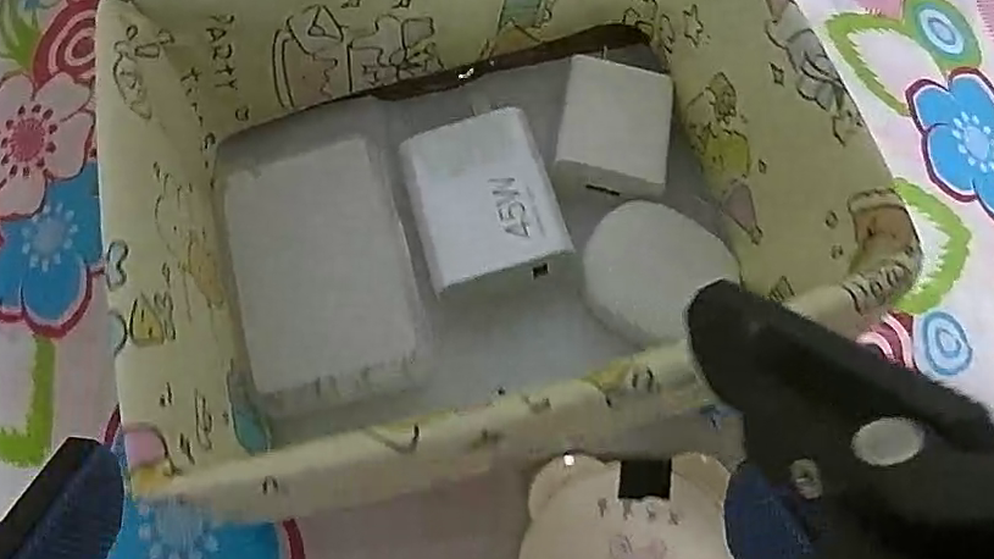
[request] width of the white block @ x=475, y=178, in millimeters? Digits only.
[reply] 45
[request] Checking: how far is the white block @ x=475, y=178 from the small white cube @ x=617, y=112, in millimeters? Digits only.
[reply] 57
